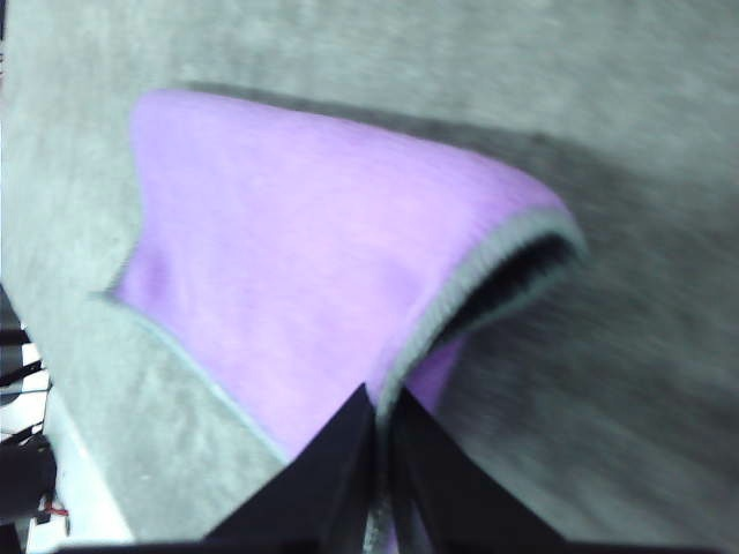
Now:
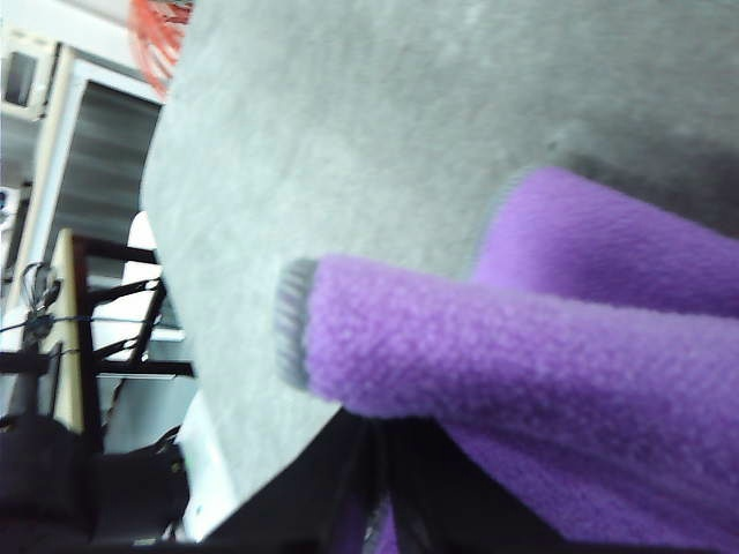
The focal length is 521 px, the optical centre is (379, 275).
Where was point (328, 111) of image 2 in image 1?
[90, 117]
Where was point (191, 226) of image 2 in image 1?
[26, 256]
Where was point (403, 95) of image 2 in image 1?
[123, 86]
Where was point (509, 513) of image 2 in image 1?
on the gripper
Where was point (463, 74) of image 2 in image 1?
[145, 59]
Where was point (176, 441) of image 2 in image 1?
[42, 434]
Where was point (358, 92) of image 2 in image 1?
[102, 96]
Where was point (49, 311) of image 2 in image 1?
out of view
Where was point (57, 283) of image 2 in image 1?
out of view
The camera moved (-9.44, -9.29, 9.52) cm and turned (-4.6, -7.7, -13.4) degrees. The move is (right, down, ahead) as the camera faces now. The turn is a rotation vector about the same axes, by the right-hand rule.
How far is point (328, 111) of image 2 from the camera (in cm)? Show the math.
Match in image 1: (90, 117)
Lens distortion: small
Corrected for the turn = (90, 117) rotated by (4.6, 7.7, 13.4) degrees = (215, 27)
Parallax in x = 215 - 328 = -113 px
Pixels from centre = 215 - 379 = -164 px
Depth = (focal length × move right - pixels from centre × move ahead) / parallax = (521 × (-9.44) - (-164) × 9.52) / (-113) = (-4918.24 - (-1561.28)) / (-113) = -3356.96 / (-113) = 29.7 cm
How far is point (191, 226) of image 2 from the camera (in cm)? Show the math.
Match in image 1: (26, 256)
Lens distortion: small
Corrected for the turn = (26, 256) rotated by (4.6, 7.7, 13.4) degrees = (134, 149)
Parallax in y = 149 - 226 = -77 px
Pixels from centre = 149 - 275 = -126 px
Depth = (focal length × move down - pixels from centre × move ahead) / parallax = (521 × (-9.29) - (-126) × 9.52) / (-77) = (-4840.09 - (-1199.52)) / (-77) = -3640.57 / (-77) = 47.3 cm
